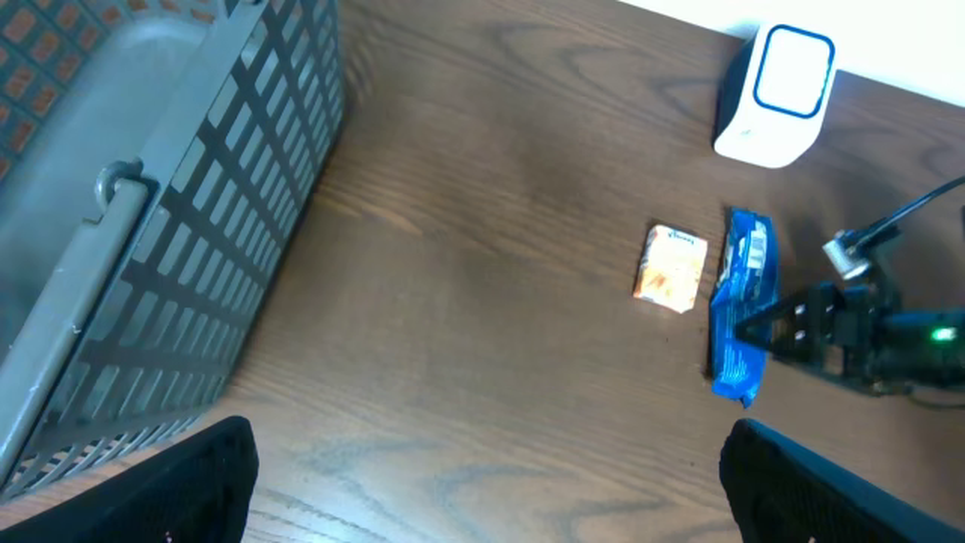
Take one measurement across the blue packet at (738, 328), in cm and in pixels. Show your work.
Real size ≈ 18.3 cm
Opposite edges: (726, 396), (759, 215)
Size in the image = sqrt((759 - 726)^2 + (396 - 215)^2) = 184 px
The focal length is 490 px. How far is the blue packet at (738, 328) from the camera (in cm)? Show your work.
Depth = focal length * real size / size in the image = 490 * 18.3 / 184 = 48.7 cm
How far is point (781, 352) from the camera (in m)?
0.39
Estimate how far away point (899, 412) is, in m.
0.48
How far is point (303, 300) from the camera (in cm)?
45.1
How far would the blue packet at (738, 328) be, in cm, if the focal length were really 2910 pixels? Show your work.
Depth = focal length * real size / size in the image = 2910 * 18.3 / 184 = 289.4 cm
